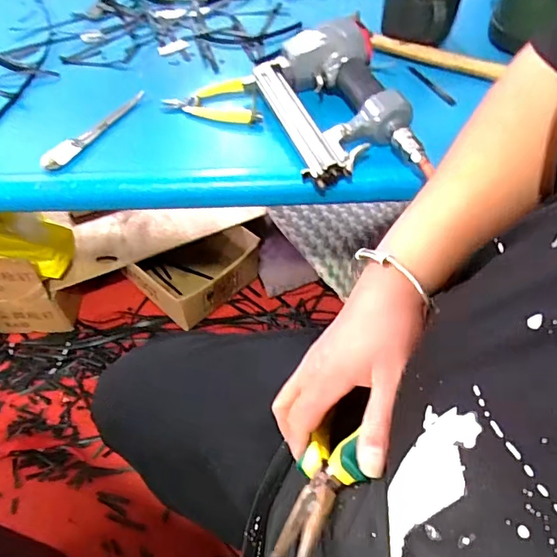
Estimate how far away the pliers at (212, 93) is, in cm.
62.2
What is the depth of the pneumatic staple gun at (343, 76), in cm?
56.3
